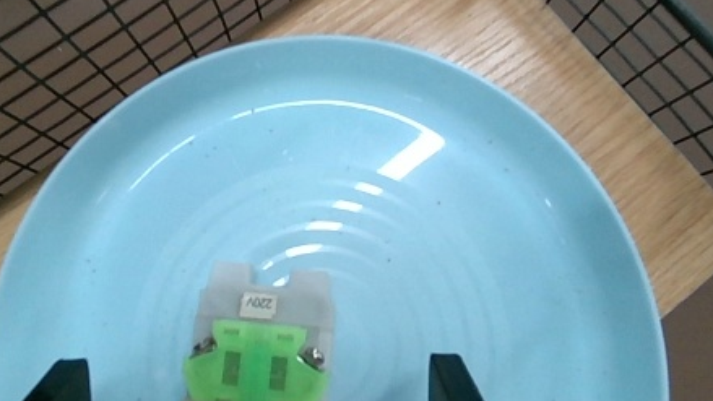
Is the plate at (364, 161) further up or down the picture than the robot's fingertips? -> up
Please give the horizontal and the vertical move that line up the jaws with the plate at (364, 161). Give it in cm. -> right by 3.0 centimetres, then up by 5.1 centimetres
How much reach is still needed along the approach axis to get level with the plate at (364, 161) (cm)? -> about 4.1 centimetres
